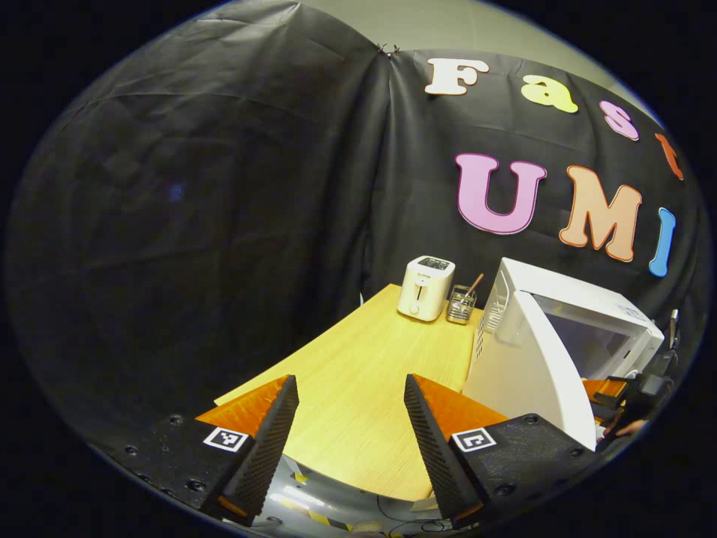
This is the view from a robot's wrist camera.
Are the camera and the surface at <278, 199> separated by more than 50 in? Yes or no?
No
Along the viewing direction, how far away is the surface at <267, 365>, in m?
Its depth is about 0.631 m.
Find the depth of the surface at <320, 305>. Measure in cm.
I'd say 85.7 cm.
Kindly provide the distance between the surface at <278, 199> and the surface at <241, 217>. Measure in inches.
About 4.5 in apart.
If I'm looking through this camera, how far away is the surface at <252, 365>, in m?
Estimated at 0.574 m.
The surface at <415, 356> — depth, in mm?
About 482 mm.
